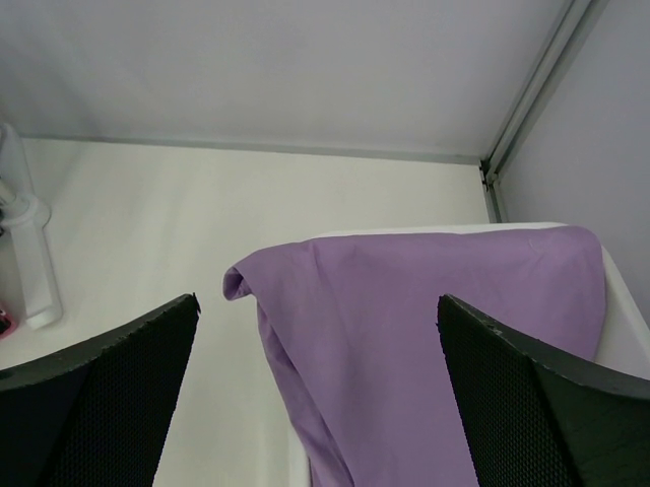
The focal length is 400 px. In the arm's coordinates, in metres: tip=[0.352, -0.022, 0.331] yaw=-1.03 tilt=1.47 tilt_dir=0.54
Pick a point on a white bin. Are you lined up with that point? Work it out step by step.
White bin: at (620, 315)
Spot straight below the gripper: (313, 375)
Gap right in the picture: about 0.245 m
Gap up in the picture: about 0.065 m
Picture right, in the arm's axes = (cos(yaw), sin(yaw)) = (cos(-1.03), sin(-1.03)) = (0.515, -0.857)
Picture up, in the arm's axes = (-sin(yaw), cos(yaw)) = (0.857, 0.515)
Move = gap right * picture right + gap up * picture up = 0.245 * (0.515, -0.857) + 0.065 * (0.857, 0.515) = (0.182, -0.176) m
Goal = tip + move = (0.352, -0.022) + (0.182, -0.176) = (0.534, -0.198) m
Distance to move = sqrt(0.182^2 + (-0.176)^2) = 0.253 m
Lined up (within 0.02 m)? 0.253 >= 0.02, so no
